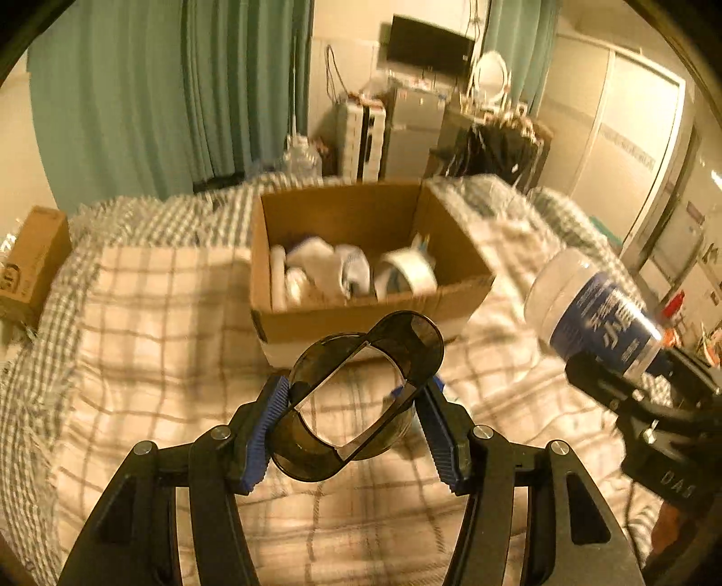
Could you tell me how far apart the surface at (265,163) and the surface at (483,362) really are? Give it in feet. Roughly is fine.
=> 6 ft
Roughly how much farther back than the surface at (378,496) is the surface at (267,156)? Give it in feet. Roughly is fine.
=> 6 ft
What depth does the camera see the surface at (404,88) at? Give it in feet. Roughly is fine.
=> 5 ft
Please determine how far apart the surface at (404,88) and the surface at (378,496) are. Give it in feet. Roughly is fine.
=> 7 ft
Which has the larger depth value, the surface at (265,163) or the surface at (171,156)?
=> the surface at (265,163)
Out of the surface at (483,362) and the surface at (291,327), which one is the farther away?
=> the surface at (483,362)
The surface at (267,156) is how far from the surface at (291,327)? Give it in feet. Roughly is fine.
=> 7 ft
